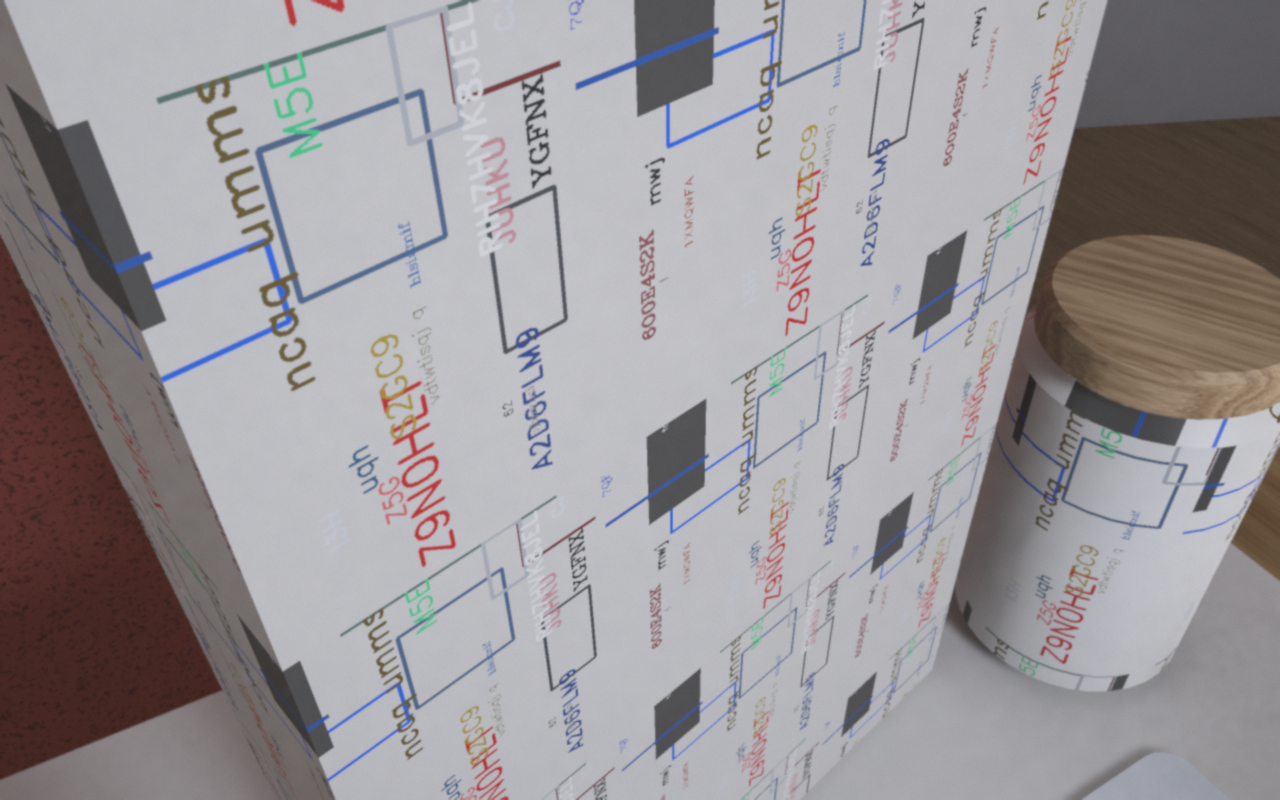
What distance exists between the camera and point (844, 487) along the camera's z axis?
0.223 meters

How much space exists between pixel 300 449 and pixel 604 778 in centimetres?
12.1

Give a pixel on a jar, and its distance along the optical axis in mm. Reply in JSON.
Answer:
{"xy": [1122, 457], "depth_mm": 268}

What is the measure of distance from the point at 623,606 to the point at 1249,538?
2.086 feet

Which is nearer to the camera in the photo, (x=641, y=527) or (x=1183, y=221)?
(x=641, y=527)

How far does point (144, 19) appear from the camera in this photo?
0.084 m

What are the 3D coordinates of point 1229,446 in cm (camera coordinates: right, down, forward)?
(14.6, 1.2, 25.9)

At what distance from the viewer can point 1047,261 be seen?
217.0 cm

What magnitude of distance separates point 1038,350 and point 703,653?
13.5cm

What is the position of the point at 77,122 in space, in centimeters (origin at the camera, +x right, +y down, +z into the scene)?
(-4.5, -2.2, 8.4)

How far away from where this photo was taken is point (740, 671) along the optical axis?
231 millimetres

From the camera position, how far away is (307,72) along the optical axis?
96mm

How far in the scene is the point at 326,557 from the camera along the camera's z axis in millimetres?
127

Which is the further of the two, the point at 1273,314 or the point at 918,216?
the point at 1273,314

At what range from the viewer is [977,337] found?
0.771 ft

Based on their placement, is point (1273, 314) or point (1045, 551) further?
point (1045, 551)

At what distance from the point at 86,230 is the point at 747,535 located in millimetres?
136

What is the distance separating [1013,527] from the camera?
30.7 centimetres
